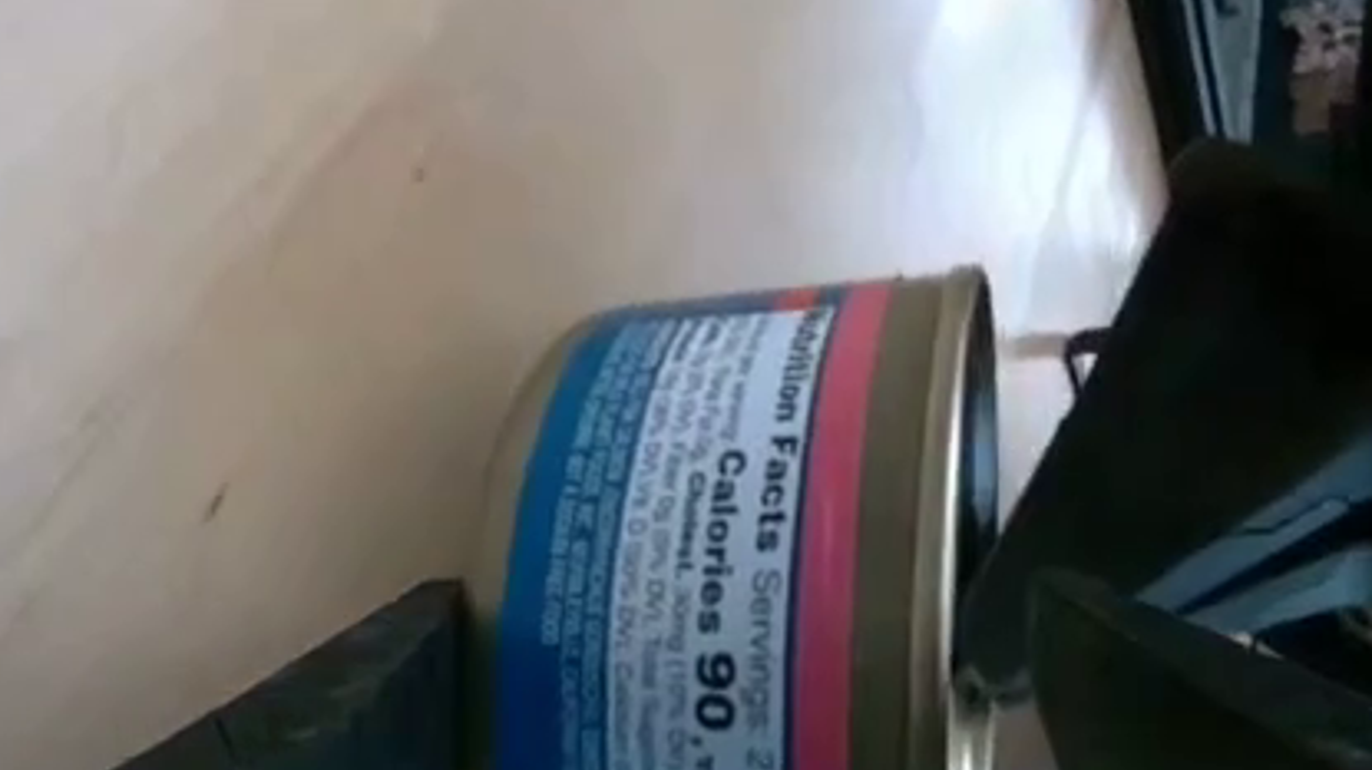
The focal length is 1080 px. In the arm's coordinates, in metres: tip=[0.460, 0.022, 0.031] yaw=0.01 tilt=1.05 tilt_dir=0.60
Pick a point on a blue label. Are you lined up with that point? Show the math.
Blue label: at (702, 622)
Where the gripper would land if lowered straight down: (737, 639)
Error right in the image ≈ -0.011 m
Error up in the image ≈ 0.002 m
Image right, in the arm's axes = (cos(yaw), sin(yaw)) = (cos(0.01), sin(0.01)) = (1.000, 0.010)
Image up, in the arm's axes = (-sin(yaw), cos(yaw)) = (-0.010, 1.000)
Move = error right × image right + error up × image up = -0.011 × (1.000, 0.010) + 0.002 × (-0.010, 1.000) = (-0.011, 0.002) m
Target = tip + move = (0.460, 0.022) + (-0.011, 0.002) = (0.449, 0.024) m
Length of the move = √((-0.011)² + 0.002²) = 0.011 m
Lined up (within 0.02 m)? 0.011 < 0.02, so yes
